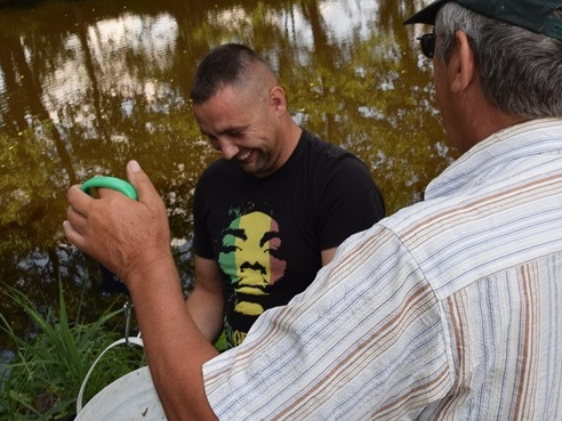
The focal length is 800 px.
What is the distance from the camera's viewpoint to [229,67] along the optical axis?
8.05 ft

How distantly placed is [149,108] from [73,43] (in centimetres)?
424

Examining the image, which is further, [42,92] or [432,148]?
[42,92]

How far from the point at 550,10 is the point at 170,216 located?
211 inches

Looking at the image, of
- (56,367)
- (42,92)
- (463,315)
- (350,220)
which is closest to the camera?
(463,315)

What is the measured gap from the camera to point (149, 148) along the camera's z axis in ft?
26.1

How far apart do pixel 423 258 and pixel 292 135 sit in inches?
56.8

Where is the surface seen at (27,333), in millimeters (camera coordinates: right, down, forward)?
(-1685, 820, 5539)

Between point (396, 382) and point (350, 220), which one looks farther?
point (350, 220)

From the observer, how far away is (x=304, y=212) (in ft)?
7.87

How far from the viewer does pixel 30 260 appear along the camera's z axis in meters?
6.37

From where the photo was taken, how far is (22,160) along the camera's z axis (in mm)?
8211

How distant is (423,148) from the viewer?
7.00 meters

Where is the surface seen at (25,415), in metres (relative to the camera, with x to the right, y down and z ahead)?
(-1.04, 0.84, 3.41)

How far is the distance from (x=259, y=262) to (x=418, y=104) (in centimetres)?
589

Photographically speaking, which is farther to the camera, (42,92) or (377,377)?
(42,92)

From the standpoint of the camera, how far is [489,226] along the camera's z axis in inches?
43.3

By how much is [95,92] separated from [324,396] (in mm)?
9245

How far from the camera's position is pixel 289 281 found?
2.45 metres

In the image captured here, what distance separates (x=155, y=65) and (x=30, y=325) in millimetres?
5727

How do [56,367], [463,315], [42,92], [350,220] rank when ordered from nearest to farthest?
[463,315] → [350,220] → [56,367] → [42,92]

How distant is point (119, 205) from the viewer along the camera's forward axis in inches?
51.5

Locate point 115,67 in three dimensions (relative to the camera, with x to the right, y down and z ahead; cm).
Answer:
(-221, -193, 1088)
